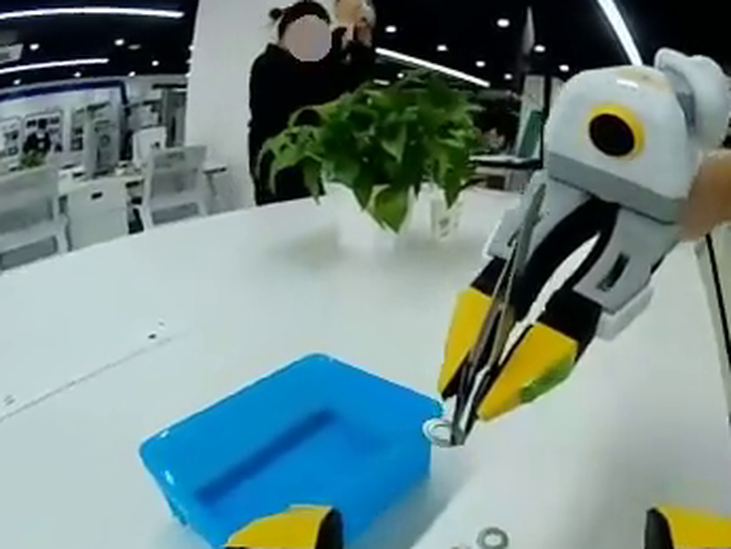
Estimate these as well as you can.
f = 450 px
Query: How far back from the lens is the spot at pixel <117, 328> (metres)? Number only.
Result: 0.512
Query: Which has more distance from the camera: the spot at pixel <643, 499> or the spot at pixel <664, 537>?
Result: spot at pixel <643, 499>
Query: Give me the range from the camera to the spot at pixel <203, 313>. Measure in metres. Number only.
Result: 0.554
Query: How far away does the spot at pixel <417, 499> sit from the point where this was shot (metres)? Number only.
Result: 0.262
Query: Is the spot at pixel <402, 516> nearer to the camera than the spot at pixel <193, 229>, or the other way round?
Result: spot at pixel <402, 516>
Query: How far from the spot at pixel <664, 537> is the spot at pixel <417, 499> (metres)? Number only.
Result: 0.215
